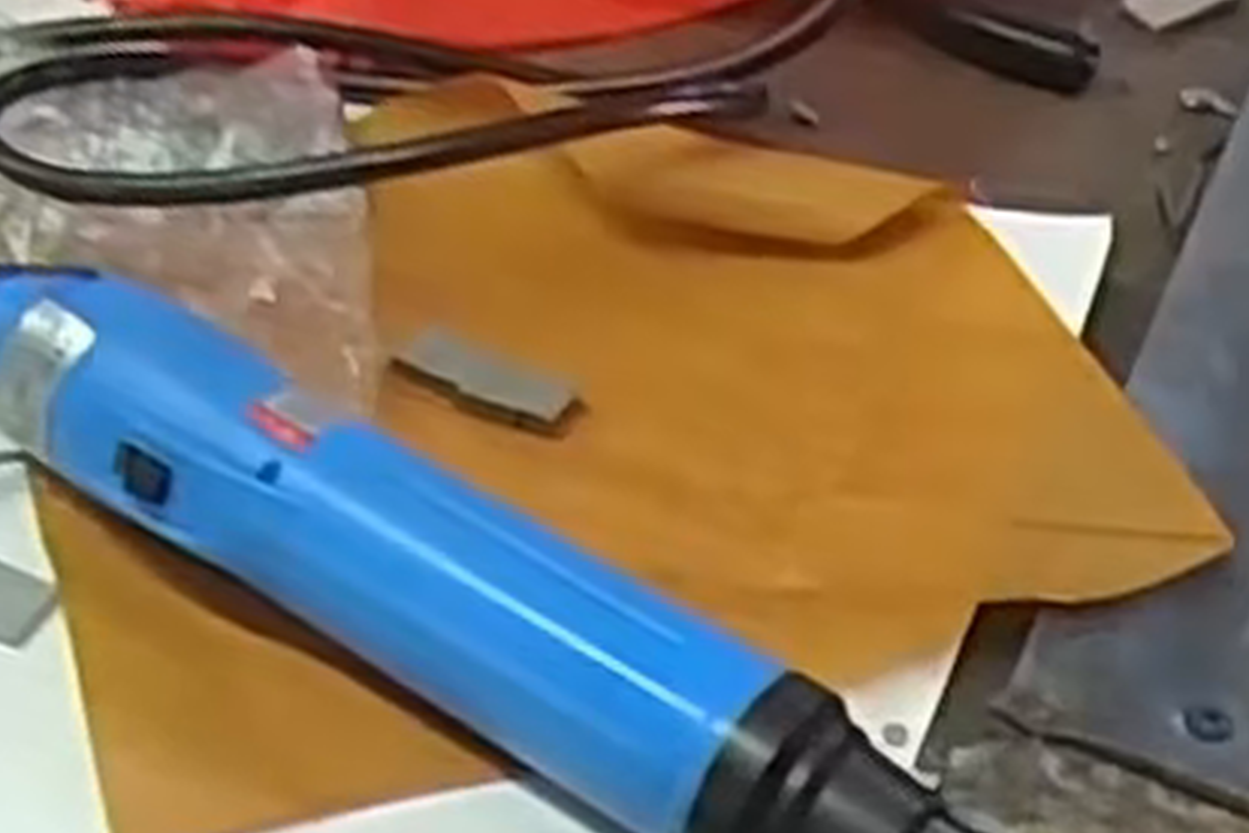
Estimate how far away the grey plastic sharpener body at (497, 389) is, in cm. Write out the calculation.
Opposite edges: (397, 347), (573, 421)
True size ≈ 3.7 cm
Apparent size = √((573 - 397)² + (421 - 347)²) = 191 px
Focal length ≈ 2160 px
Distance = focal length · true size / apparent size = 2160 · 3.7 / 191 = 41.8 cm
